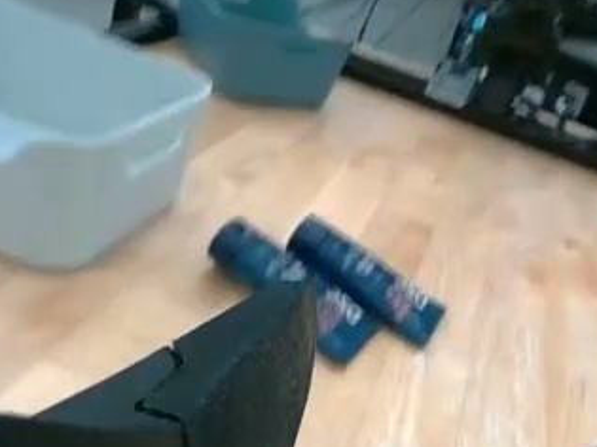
Seen from the camera, the surface at x=38, y=341 lies further off than the surface at x=218, y=360 by about 22.8 cm.
Of the pair the surface at x=237, y=288 and the surface at x=61, y=385, the one farther out is the surface at x=237, y=288.
From the look of it, the surface at x=120, y=101 is 43.1 cm from the camera.
Of the surface at x=491, y=190 and the surface at x=296, y=421, the camera is closer to the surface at x=296, y=421.
A string stretched from the surface at x=61, y=385 to the surface at x=491, y=190 would measure 40.7 cm.
